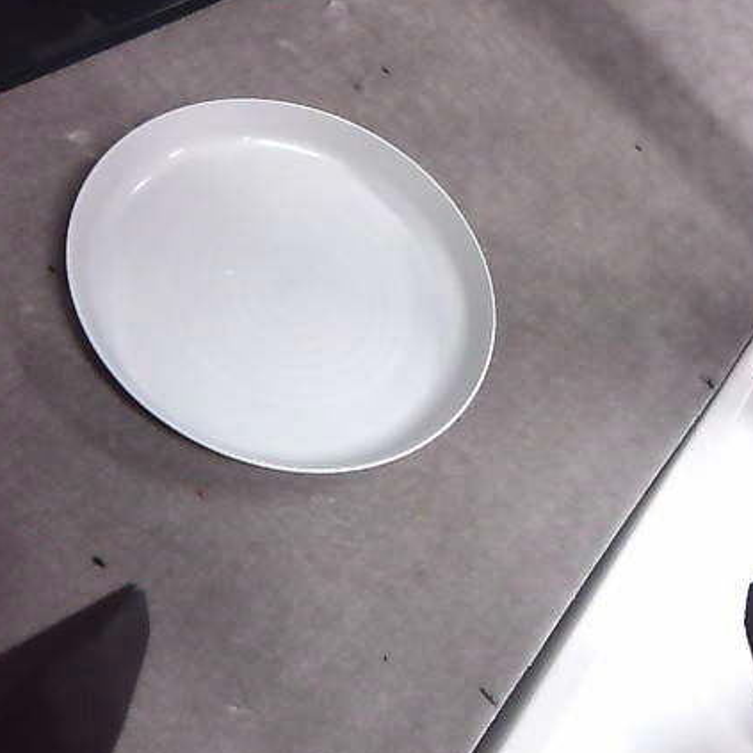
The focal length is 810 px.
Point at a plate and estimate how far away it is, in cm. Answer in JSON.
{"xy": [280, 283], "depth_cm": 36.5}
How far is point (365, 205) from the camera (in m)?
0.402
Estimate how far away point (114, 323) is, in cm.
32.5
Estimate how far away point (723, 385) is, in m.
0.463
